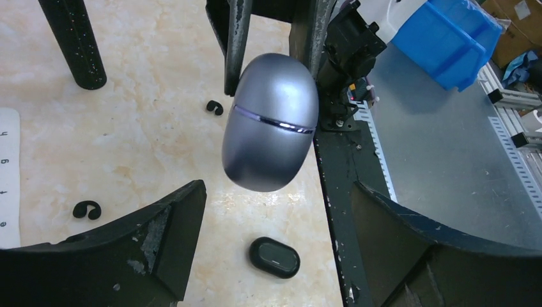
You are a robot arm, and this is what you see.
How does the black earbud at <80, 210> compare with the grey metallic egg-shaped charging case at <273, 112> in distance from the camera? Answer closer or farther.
farther
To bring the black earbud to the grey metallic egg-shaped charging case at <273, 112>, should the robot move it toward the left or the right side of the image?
right
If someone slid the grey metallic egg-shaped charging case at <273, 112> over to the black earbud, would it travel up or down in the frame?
down
